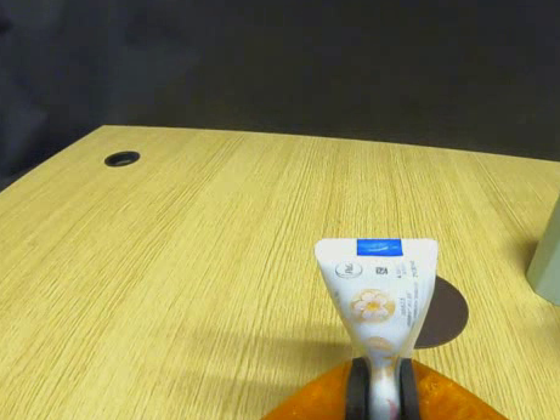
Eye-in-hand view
Is the toothpaste @ (378, 301) more remote from the camera than the point at (254, 101)? True or false?
Answer:
false
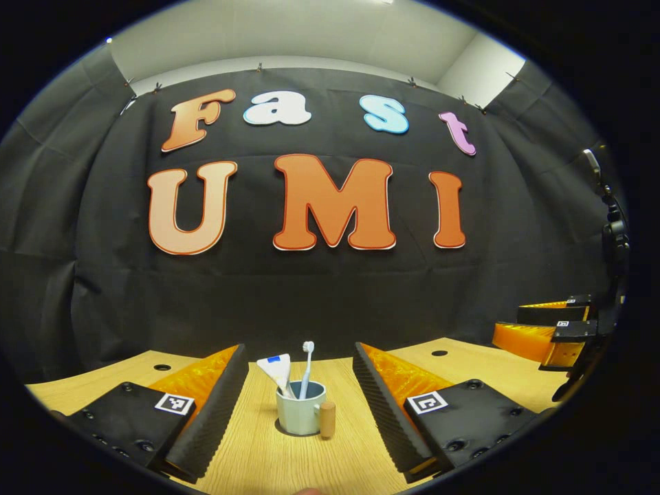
Is the point at (235, 116) more remote from the camera than the point at (444, 163)? True or false?
Answer:
false
